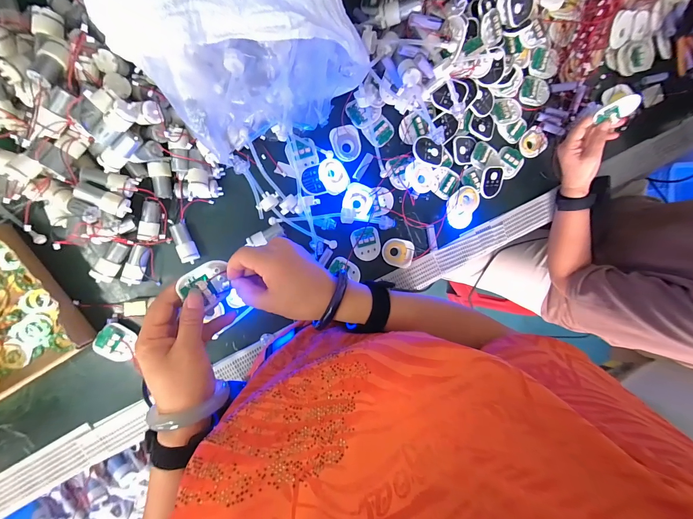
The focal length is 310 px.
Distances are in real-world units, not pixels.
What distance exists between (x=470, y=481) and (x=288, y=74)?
1.617 ft

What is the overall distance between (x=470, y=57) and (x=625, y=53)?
0.335m

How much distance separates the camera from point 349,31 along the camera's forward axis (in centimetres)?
40.8

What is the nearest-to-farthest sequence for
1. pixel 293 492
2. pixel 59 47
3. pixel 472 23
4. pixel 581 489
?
pixel 581 489
pixel 293 492
pixel 59 47
pixel 472 23

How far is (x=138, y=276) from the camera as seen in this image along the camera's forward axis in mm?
466

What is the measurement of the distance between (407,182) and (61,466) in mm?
717

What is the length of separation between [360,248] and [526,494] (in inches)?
16.18

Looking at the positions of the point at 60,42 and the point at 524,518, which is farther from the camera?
the point at 60,42

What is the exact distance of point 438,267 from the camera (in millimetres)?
571

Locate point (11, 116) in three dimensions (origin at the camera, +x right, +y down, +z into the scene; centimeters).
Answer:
(-43.3, -18.5, 39.5)

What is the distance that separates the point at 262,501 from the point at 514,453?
162 mm

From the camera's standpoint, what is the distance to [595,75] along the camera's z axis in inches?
22.27

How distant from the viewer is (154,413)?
0.924 feet

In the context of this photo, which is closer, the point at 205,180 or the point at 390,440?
the point at 390,440

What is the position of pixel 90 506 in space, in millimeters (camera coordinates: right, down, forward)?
(-538, 520, 642)

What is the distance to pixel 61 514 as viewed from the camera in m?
0.654

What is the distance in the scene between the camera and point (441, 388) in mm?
212

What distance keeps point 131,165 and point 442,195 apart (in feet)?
1.650

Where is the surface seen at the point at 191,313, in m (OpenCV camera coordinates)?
(-0.153, 0.054, 0.302)

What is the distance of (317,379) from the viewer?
0.252 meters

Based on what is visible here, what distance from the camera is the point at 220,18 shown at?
12.73 inches

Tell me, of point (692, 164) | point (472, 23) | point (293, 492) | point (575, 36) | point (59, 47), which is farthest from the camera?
point (692, 164)

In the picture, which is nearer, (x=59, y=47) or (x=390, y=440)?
(x=390, y=440)
